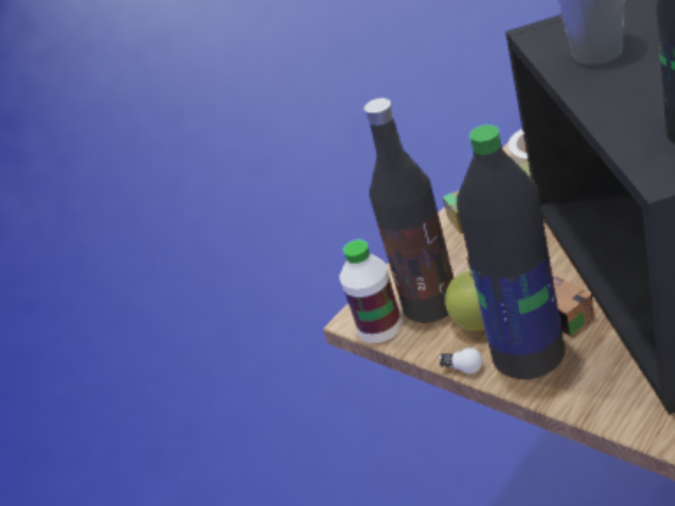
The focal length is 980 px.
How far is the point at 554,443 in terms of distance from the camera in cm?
185.9

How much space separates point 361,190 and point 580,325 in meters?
1.59

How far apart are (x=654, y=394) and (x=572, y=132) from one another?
0.39 metres

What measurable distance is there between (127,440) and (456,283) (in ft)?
3.98

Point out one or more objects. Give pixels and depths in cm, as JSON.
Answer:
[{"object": "bottle", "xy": [510, 260], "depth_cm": 102.1}, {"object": "cup", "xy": [593, 6], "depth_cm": 103.5}]

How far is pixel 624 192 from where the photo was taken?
52.08 inches

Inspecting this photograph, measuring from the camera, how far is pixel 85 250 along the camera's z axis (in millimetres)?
2838

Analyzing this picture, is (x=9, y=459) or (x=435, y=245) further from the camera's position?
(x=9, y=459)

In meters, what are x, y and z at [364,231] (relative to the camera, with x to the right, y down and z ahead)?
(0.071, -0.058, 2.562)

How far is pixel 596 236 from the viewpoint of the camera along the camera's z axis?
1.27m

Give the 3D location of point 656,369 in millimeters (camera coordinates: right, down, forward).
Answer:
(350, 129, 1063)

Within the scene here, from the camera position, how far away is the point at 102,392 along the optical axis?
2326 millimetres

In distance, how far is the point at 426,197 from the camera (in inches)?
45.18

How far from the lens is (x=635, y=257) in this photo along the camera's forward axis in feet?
3.98

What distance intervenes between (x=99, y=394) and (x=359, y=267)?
131.1cm

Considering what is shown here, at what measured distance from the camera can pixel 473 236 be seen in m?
1.02

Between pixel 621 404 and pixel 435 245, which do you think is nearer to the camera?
pixel 621 404

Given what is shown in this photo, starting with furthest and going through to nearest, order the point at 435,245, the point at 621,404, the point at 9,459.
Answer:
the point at 9,459 → the point at 435,245 → the point at 621,404
